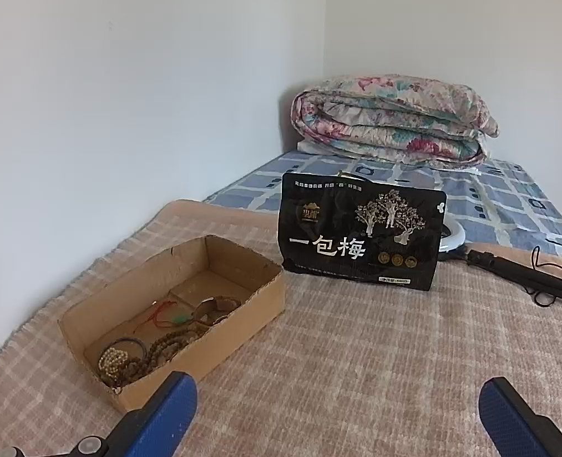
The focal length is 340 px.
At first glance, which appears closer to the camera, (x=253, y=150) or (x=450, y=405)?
(x=450, y=405)

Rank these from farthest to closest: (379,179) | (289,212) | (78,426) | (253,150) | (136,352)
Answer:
(253,150) → (379,179) → (289,212) → (136,352) → (78,426)

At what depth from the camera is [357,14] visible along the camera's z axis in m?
1.395

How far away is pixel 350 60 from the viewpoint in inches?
59.28

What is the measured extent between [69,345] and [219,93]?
0.756 meters

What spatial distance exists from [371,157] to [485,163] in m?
0.564

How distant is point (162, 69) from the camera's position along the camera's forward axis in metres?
0.663

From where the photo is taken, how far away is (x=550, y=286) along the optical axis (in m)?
0.426

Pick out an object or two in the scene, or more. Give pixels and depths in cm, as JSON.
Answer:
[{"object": "pink-and-cream plaid woven blanket", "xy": [388, 417], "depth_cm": 28.1}, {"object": "rolled floral quilt", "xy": [393, 120], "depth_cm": 112.8}, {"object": "blue-and-white check sheet", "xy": [510, 200], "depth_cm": 88.5}]

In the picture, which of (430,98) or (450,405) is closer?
(450,405)

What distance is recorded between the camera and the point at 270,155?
1249 millimetres

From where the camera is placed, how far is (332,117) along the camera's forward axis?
119.4 cm

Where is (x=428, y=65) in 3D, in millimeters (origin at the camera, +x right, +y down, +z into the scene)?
(651, -792, 1371)

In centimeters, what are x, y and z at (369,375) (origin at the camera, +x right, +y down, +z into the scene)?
(9.3, 15.8, 33.3)

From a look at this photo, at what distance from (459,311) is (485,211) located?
1.676 ft

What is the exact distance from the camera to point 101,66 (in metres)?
0.513

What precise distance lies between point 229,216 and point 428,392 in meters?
0.531

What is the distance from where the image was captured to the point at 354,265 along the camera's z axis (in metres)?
0.486
